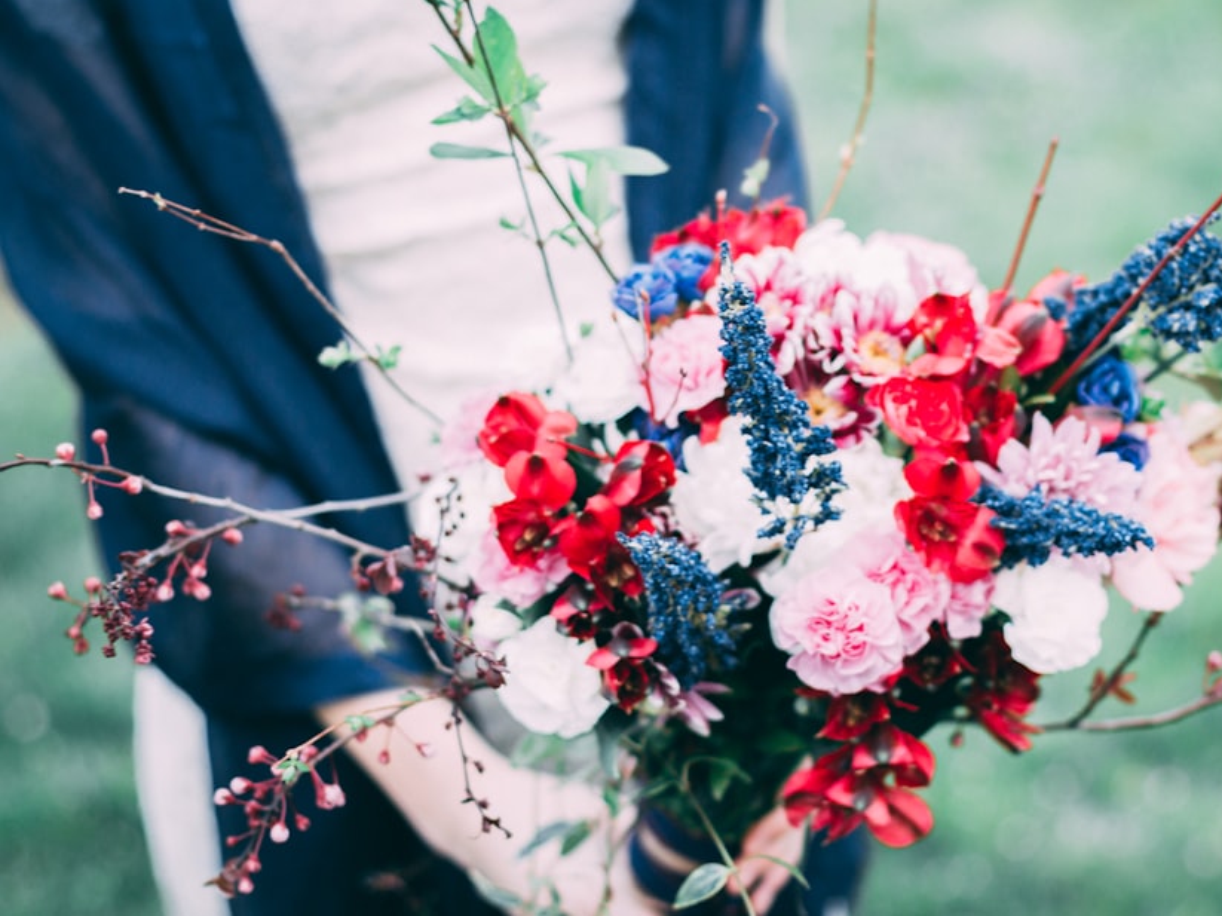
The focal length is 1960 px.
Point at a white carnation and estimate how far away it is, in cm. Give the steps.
Pixel: (1053, 613)
Endpoints: (1037, 566), (1072, 667)
Size in pixels = √((1072 − 1037)² + (667 − 566)²) = 107 px
Real size ≈ 4.3 cm
Depth = focal length × real size ÷ size in pixels = 1960 × 4.3 ÷ 107 = 78.8 cm
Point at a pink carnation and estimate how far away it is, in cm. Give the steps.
Pixel: (1170, 523)
Endpoints: (1152, 609), (1179, 428)
Size in pixels = √((1179 − 1152)² + (609 − 428)²) = 183 px
Real size ≈ 7.6 cm
Depth = focal length × real size ÷ size in pixels = 1960 × 7.6 ÷ 183 = 81.4 cm
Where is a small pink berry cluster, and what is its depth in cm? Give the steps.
Pixel: (270, 809)
Endpoints: (219, 888), (314, 746)
Size in pixels = √((314 − 219)² + (888 − 746)²) = 171 px
Real size ≈ 6.7 cm
Depth = focal length × real size ÷ size in pixels = 1960 × 6.7 ÷ 171 = 76.8 cm
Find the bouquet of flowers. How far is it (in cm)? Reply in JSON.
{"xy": [887, 492], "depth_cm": 80.7}
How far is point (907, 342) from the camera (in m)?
0.81
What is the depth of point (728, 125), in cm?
119.5
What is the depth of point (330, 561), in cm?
106.2
